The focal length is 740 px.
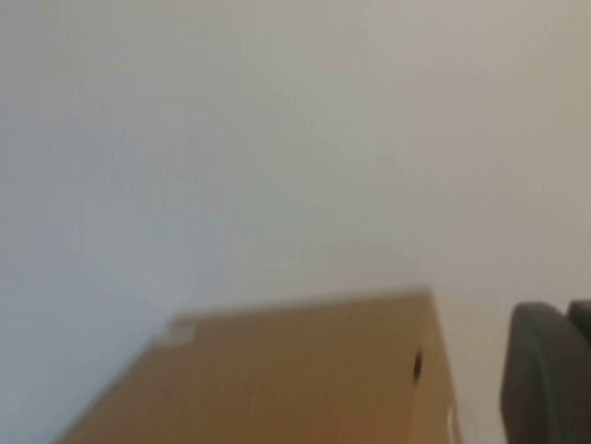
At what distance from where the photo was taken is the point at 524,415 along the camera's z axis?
0.107 metres

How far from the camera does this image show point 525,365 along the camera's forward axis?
106mm

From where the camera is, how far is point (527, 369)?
0.104 m

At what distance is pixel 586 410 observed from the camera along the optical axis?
82 mm

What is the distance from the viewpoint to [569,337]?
0.328 ft

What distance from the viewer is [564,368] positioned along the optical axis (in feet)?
0.302

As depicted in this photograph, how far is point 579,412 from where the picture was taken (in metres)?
0.082

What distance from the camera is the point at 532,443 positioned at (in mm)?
102

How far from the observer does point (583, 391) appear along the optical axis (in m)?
0.086
